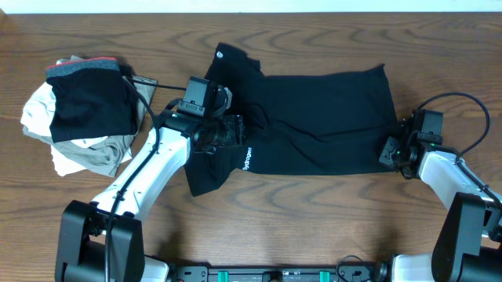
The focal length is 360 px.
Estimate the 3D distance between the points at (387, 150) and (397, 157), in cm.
3.5
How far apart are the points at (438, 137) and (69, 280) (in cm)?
67.4
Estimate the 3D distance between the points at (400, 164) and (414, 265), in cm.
25.5
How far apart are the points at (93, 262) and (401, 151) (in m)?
0.637
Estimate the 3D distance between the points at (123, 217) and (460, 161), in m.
0.537
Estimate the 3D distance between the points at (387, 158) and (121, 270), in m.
0.634
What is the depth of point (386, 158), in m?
0.834
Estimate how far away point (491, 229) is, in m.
0.479
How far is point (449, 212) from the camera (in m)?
0.476
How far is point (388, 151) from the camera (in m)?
0.833
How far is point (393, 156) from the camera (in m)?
0.832
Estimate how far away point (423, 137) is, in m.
0.708
